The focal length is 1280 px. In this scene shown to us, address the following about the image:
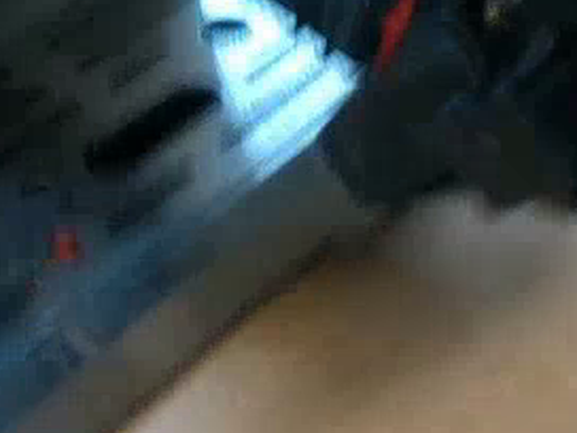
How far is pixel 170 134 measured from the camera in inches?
15.92

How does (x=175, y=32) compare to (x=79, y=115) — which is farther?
(x=175, y=32)

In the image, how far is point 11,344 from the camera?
1.113 ft

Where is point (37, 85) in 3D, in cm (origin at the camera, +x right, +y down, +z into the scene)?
(-8.2, -4.3, 41.9)

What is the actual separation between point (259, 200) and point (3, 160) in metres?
0.079

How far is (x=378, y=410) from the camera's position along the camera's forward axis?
1.304ft

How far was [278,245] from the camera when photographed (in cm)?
39.5

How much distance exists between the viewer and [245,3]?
45.6 cm

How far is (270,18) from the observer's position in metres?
0.450

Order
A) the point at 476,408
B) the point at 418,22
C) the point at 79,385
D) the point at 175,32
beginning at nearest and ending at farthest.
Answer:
1. the point at 418,22
2. the point at 79,385
3. the point at 476,408
4. the point at 175,32

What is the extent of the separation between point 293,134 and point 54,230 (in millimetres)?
83

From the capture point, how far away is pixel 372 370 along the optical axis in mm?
409

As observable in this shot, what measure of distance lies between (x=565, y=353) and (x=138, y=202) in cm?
14.7

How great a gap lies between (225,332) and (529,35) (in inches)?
8.01

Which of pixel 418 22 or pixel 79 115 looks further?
pixel 79 115

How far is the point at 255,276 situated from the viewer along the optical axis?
39.1cm

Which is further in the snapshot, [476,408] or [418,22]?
[476,408]

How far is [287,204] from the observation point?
1.290ft

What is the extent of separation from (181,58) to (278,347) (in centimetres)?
10.2

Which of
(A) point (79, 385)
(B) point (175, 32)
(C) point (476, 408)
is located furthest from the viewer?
(B) point (175, 32)

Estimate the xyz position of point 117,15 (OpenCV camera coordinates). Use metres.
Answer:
(-0.060, -0.070, 0.448)

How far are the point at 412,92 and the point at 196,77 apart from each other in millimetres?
170

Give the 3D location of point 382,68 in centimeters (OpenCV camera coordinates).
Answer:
(2.0, -3.2, 27.5)
